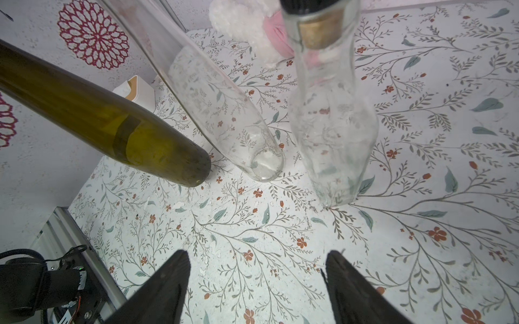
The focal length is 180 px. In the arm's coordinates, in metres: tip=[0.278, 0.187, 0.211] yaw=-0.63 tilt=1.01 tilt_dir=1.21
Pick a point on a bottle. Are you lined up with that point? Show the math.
Bottle: pixel (157, 150)
Going straight down, the gripper lands at: (313, 263)
Offset right in the picture ≈ -0.167 m
Offset up in the picture ≈ 0.126 m
Picture right, in the arm's axes = (cos(yaw), sin(yaw)) = (cos(-0.63), sin(-0.63)) = (0.808, -0.589)
Picture up, in the arm's axes = (-sin(yaw), cos(yaw)) = (0.589, 0.808)
Move = offset right × picture right + offset up × picture up = -0.167 × (0.808, -0.589) + 0.126 × (0.589, 0.808) = (-0.061, 0.200) m
Goal = tip + move = (0.278, 0.187) + (-0.061, 0.200) = (0.217, 0.387) m
Length of the move = √((-0.061)² + 0.200²) = 0.209 m
Lined up (within 0.02 m)? 0.209 ≥ 0.02, so no
